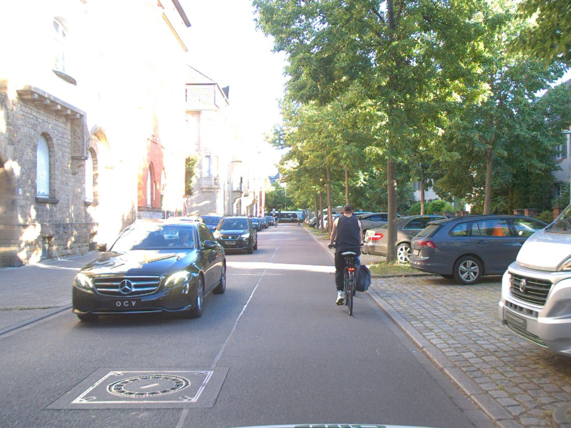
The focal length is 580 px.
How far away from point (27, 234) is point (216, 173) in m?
42.4

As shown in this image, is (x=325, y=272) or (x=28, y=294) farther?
(x=325, y=272)

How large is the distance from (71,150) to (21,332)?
13826 mm

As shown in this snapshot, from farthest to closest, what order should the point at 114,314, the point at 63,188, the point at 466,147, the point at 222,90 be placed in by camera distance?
the point at 222,90, the point at 466,147, the point at 63,188, the point at 114,314

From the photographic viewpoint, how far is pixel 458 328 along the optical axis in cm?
768

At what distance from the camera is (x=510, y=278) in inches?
239

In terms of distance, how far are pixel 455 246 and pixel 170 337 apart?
23.9ft

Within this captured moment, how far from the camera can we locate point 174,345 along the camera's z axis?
6.88 meters

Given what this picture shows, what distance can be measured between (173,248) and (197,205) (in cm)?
4979

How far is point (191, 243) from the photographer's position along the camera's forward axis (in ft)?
35.9

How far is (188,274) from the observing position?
348 inches

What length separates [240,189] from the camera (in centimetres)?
8030

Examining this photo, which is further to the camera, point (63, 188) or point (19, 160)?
point (63, 188)

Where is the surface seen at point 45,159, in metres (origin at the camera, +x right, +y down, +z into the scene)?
(-7.87, -1.70, 19.22)

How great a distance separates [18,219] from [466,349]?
46.9 feet

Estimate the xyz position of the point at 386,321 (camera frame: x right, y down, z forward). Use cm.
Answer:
(151, 154, 858)

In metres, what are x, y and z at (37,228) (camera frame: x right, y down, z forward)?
(-7.60, 0.41, 18.03)

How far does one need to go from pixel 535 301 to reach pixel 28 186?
15.8m

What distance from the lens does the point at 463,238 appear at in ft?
41.3

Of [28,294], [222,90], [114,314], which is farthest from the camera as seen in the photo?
[222,90]

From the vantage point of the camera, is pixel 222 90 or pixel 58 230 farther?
pixel 222 90

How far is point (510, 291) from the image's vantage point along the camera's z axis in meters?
6.01

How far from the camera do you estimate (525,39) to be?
5089 millimetres
